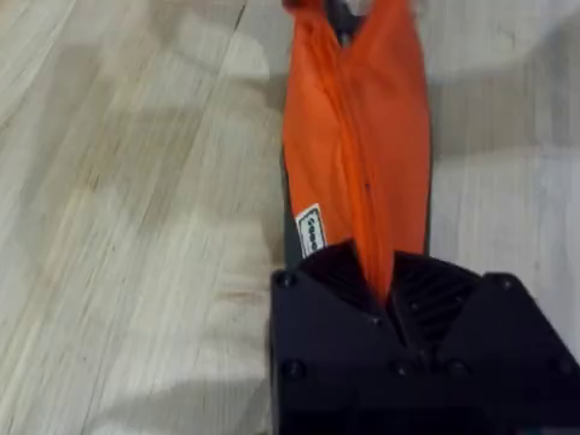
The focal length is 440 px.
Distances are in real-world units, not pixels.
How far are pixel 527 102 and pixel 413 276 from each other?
21.9 cm

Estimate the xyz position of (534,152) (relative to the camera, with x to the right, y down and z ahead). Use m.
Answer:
(0.164, -0.043, 0.307)

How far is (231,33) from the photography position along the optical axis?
1.139 feet

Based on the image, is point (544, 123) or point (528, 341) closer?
point (528, 341)

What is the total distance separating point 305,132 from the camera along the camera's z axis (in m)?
0.21

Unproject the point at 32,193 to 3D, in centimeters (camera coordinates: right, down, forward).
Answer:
(-17.4, -1.6, 28.9)

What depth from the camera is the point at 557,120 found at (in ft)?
1.04

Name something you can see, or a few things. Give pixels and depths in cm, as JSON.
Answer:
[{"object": "orange fabric", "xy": [359, 133], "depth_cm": 19.6}]

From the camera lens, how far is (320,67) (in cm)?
20.5

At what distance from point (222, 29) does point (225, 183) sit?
0.14m

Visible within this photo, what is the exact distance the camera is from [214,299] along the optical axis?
262 mm

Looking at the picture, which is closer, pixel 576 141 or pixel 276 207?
pixel 276 207

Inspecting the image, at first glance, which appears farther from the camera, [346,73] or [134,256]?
[134,256]

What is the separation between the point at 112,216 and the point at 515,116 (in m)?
0.28

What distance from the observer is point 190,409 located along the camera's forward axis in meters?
0.24

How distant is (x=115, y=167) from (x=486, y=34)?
0.29 metres

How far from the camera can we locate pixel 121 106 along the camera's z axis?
0.32 metres

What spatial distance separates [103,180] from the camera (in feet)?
0.96
